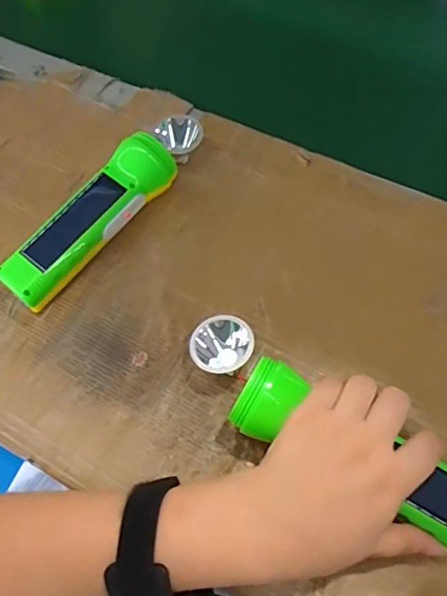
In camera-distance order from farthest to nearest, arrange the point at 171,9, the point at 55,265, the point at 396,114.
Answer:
the point at 396,114
the point at 171,9
the point at 55,265

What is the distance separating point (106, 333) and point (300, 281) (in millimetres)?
158

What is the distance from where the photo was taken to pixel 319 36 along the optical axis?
84.0 centimetres

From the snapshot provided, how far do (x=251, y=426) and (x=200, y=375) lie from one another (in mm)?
66

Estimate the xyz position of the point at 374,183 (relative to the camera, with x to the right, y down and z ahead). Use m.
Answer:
(0.128, -0.099, 0.450)

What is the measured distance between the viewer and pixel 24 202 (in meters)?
0.445

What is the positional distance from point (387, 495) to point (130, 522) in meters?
0.141

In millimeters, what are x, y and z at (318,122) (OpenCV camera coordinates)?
(171, -320, 945)

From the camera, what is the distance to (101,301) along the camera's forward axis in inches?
15.91

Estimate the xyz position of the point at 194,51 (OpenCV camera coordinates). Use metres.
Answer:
(-0.046, -0.391, 0.803)

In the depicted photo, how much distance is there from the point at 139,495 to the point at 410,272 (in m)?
0.267

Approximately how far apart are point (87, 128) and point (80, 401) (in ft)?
0.860

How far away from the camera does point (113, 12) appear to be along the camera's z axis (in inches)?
27.13

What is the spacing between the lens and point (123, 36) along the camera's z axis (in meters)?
0.729

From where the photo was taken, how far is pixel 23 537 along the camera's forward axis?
284 mm

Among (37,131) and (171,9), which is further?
(171,9)

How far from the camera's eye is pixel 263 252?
1.386 ft

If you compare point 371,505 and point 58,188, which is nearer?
point 371,505

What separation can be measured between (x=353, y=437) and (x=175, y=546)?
113 mm

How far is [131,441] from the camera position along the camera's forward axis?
0.355m

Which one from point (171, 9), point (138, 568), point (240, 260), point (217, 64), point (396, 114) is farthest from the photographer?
point (396, 114)

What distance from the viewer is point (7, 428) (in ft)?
1.166

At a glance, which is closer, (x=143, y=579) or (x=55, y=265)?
(x=143, y=579)
